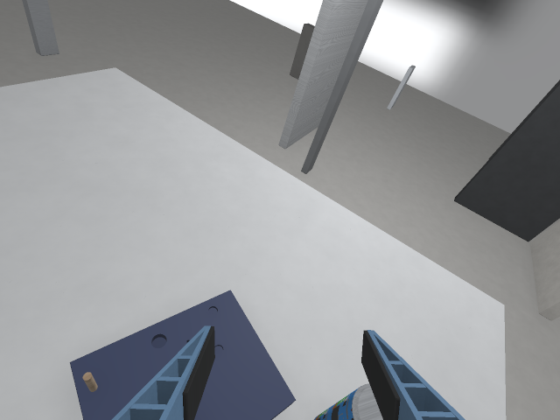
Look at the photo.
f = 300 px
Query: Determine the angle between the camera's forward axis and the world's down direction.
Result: 48°
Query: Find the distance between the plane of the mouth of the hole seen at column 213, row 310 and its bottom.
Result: 0.4 cm
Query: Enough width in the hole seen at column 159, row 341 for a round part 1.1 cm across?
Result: yes
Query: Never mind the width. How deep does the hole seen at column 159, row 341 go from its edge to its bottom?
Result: 1.0 cm
